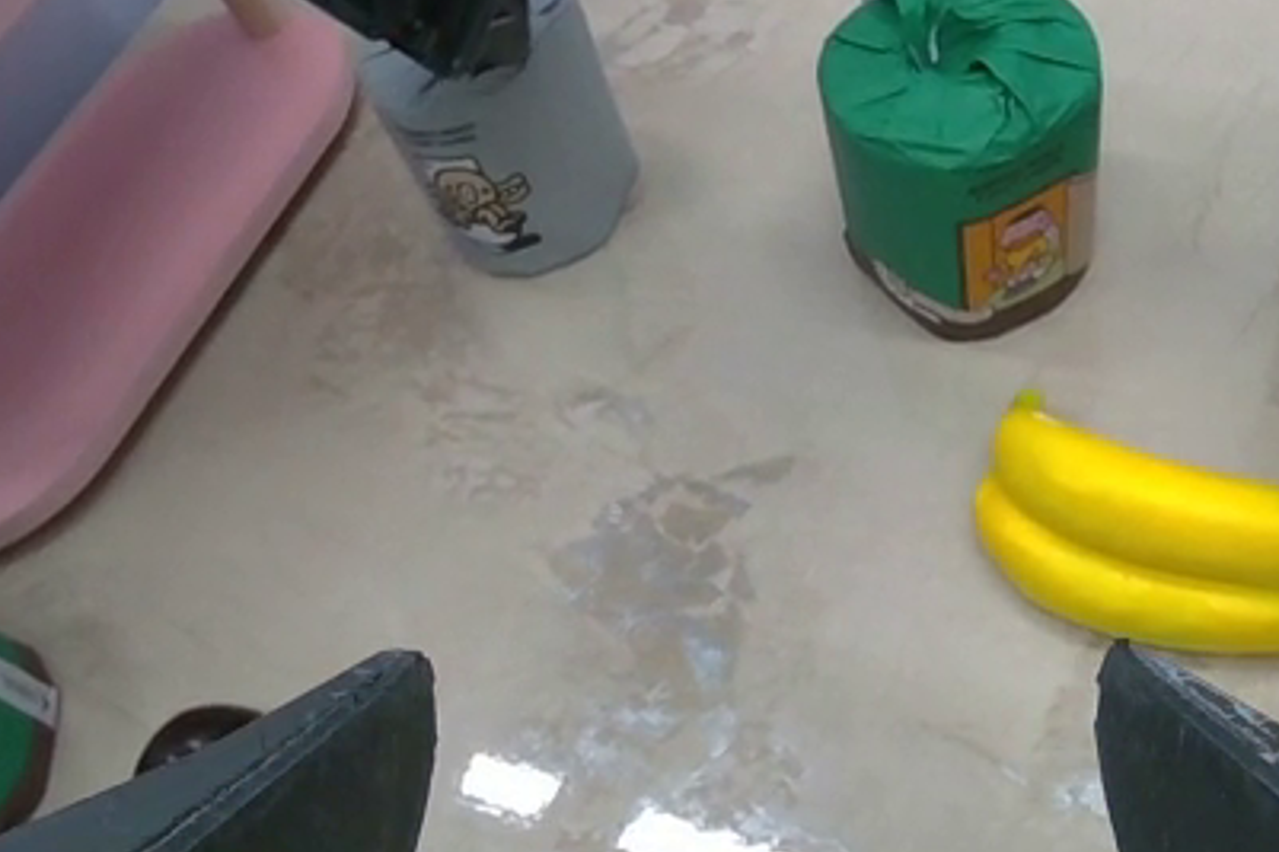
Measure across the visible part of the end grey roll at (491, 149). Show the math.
Physical span ≈ 10.1 cm
Edges: (423, 184), (611, 89)
Apparent span = sqrt((611 - 423)^2 + (184 - 89)^2) = 211 px
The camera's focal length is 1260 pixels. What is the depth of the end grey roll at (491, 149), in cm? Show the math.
Distance from the camera = focal length * physical span / apparent span = 1260 * 10.1 / 211 = 60.3 cm
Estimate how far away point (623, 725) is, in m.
0.503
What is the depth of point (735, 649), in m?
0.509
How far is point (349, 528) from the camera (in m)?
0.585
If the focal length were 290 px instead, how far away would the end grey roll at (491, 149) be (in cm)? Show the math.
Distance from the camera = focal length * physical span / apparent span = 290 * 10.1 / 211 = 13.9 cm
